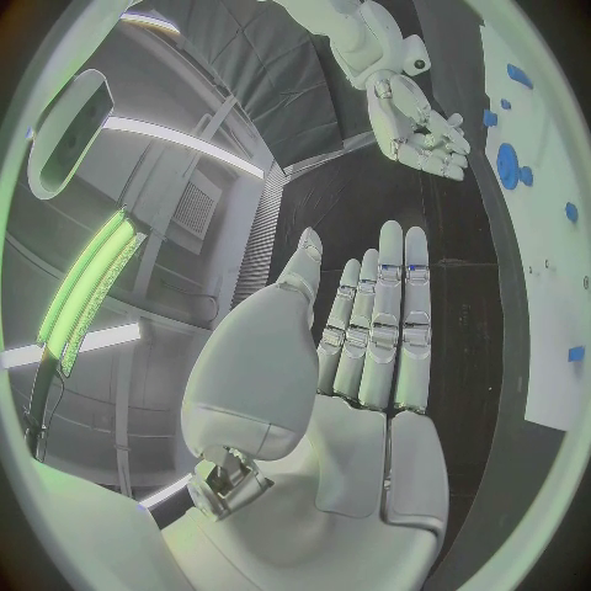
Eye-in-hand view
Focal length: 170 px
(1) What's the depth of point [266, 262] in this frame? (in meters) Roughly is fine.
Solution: Roughly 1.35 m.
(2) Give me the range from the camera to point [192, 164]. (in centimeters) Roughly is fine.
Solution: I'd estimate 139 cm.
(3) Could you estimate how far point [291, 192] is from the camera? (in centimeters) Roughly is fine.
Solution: That's 133 cm.
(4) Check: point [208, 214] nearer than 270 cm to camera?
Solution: yes
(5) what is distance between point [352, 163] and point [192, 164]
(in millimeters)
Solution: Roughly 1639 mm in a straight line.
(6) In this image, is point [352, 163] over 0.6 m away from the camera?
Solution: yes
